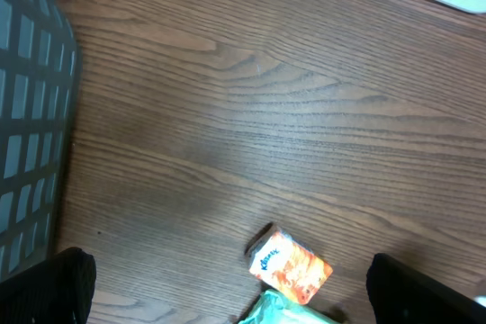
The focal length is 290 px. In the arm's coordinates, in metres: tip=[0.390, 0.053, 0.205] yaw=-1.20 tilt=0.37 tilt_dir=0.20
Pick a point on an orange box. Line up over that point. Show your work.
Orange box: at (285, 265)
Spot straight below the gripper: (214, 177)
Gap right in the picture ≈ 0.072 m
Gap up in the picture ≈ -0.085 m
Picture right, in the arm's axes = (cos(yaw), sin(yaw)) = (cos(-1.20), sin(-1.20)) = (0.362, -0.932)
Picture up, in the arm's axes = (-sin(yaw), cos(yaw)) = (0.932, 0.362)
Move = gap right * picture right + gap up * picture up = 0.072 * (0.362, -0.932) + (-0.085) * (0.932, 0.362) = (-0.053, -0.098) m
New position = tip + move = (0.390, 0.053) + (-0.053, -0.098) = (0.337, -0.045) m
Distance to move = sqrt((-0.053)^2 + (-0.098)^2) = 0.111 m
Lined up already (within 0.02 m)? 0.111 >= 0.02, so no
